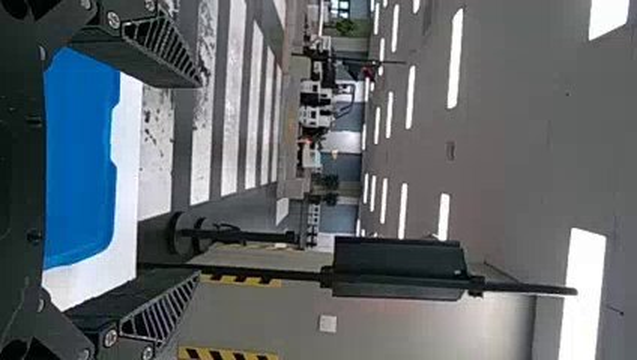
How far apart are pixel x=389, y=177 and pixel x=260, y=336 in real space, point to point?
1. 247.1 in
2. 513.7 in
1
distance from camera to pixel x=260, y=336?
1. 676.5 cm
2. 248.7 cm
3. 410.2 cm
2
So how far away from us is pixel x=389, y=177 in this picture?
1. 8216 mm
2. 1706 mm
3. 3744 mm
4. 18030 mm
1
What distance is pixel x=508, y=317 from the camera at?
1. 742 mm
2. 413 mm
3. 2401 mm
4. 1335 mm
3
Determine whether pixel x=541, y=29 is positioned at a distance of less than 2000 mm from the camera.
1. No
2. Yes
1
